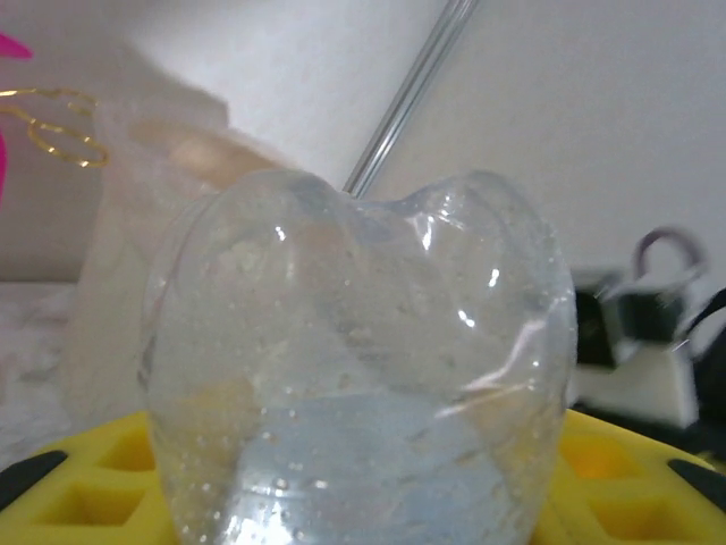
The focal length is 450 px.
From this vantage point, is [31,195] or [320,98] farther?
[320,98]

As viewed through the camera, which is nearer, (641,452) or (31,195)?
(641,452)

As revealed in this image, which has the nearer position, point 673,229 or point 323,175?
point 673,229

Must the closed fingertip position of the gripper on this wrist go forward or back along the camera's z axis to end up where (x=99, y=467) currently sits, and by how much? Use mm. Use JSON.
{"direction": "back", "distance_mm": 33}

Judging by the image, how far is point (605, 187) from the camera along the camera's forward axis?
656 mm

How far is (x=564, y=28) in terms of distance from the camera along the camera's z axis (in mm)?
698

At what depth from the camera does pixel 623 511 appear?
0.058 m

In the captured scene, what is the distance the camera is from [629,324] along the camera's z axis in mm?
192

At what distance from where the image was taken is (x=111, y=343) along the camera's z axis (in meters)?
0.423

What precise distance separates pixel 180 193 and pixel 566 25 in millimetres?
667

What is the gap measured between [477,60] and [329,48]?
280 millimetres

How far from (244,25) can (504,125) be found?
0.449 meters

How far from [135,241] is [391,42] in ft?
2.008

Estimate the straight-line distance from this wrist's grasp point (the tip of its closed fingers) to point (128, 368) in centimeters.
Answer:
40.8

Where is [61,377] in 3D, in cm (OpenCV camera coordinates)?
(-33.0, 11.8, 48.4)

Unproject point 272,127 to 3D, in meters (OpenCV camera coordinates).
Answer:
(-0.147, -0.236, 0.734)

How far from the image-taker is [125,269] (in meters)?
0.389

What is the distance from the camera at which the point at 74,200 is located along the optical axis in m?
0.593

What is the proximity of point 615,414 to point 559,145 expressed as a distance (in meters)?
0.599

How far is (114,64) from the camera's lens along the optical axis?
52.0cm

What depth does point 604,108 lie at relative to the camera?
65.7cm

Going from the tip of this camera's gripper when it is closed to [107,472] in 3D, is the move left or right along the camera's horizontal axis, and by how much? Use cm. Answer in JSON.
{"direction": "left", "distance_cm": 3.6}

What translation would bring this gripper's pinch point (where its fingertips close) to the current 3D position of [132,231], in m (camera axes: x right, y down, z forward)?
(-0.194, -0.063, 0.276)

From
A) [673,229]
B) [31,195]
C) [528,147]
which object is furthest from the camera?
[528,147]

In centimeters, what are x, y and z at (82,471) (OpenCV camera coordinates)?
(-3.9, 2.8, 6.1)

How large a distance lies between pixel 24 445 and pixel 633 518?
534 mm

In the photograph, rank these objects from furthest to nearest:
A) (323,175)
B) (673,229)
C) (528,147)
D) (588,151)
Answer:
(323,175) > (528,147) > (588,151) > (673,229)
